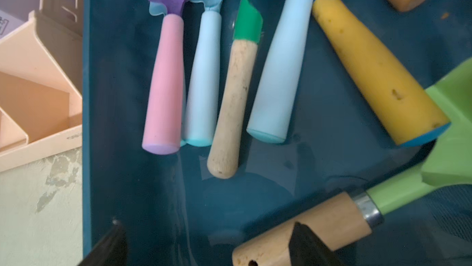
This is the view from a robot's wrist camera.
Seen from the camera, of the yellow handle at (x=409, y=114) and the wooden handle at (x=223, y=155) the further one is the wooden handle.
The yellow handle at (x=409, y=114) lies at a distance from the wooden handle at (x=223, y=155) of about 4 in.
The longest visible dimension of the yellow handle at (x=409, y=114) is 4 in.
